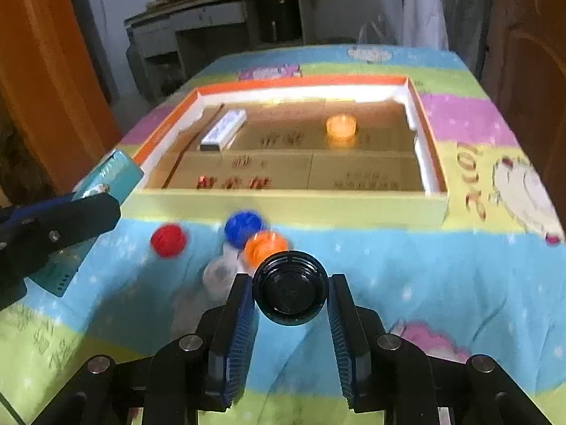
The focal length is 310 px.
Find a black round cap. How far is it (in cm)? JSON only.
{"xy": [291, 283], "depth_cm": 11.7}
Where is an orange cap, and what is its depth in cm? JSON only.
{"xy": [266, 242], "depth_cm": 22.0}
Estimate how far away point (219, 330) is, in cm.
8.2
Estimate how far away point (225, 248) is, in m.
0.234
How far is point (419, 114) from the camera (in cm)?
30.5
